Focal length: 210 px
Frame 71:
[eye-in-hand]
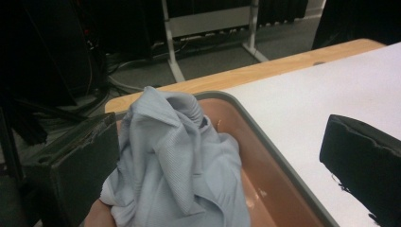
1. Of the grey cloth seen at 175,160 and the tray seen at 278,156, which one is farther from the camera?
The tray, it's more distant.
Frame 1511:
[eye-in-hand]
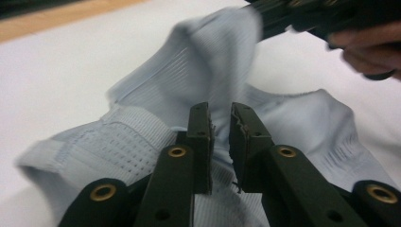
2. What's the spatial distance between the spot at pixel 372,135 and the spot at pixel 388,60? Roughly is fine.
Close to 6 inches.
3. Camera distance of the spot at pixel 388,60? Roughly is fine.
Somewhere near 6 inches.
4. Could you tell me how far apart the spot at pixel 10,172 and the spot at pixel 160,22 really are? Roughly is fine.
Around 12 inches.
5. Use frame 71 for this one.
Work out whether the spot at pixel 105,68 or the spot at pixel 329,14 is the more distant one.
The spot at pixel 105,68 sits farther back.
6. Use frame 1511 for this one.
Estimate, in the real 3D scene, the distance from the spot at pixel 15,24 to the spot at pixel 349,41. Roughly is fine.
Somewhere around 19 inches.
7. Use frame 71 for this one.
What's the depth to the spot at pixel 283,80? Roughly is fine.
Maybe 18 inches.
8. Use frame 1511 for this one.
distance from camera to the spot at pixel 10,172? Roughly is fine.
Around 7 inches.
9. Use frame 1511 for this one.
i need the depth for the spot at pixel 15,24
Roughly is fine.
The spot at pixel 15,24 sits about 14 inches away.
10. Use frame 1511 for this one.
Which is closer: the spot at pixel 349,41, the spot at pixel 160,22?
The spot at pixel 349,41.
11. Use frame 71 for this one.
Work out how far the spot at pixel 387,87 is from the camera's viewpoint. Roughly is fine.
I'd estimate 16 inches.
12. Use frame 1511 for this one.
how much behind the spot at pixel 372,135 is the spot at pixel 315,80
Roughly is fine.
By about 2 inches.
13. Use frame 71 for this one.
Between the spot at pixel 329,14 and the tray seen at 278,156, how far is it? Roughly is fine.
Roughly 60 inches.
